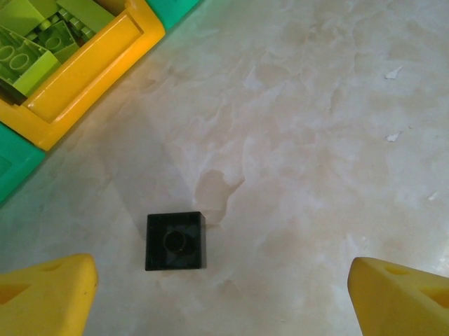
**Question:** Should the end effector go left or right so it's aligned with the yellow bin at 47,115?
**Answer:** left

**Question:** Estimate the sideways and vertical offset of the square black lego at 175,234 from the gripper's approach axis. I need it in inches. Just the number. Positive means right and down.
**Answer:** [-1.0, 1.2]

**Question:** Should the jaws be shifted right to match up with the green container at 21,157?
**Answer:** No

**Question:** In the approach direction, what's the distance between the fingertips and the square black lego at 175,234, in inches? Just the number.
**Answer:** 2.2

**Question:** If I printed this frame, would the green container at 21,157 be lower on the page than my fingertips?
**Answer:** No

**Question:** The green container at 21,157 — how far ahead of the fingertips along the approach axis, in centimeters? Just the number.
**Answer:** 8.4

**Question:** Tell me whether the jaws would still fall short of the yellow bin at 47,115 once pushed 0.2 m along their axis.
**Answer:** No

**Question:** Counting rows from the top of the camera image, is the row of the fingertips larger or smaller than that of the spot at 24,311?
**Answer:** Smaller

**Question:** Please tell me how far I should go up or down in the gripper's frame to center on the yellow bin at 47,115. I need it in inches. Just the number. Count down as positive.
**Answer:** -1.1

